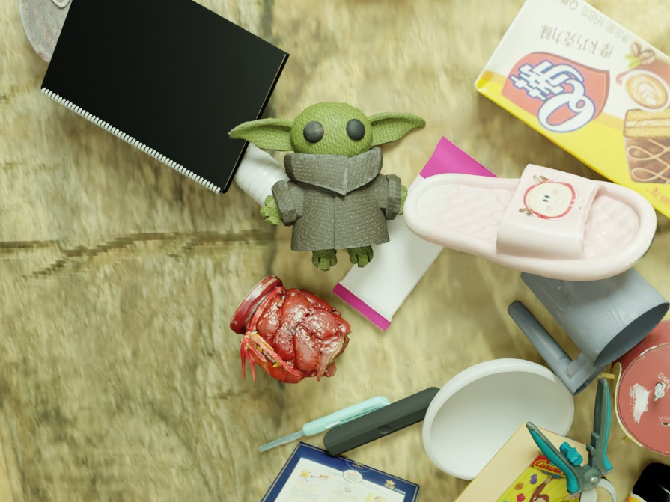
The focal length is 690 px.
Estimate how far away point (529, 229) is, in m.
0.56
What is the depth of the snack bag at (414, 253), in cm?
67.8
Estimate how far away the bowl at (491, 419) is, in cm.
67.1
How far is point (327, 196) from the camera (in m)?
0.60
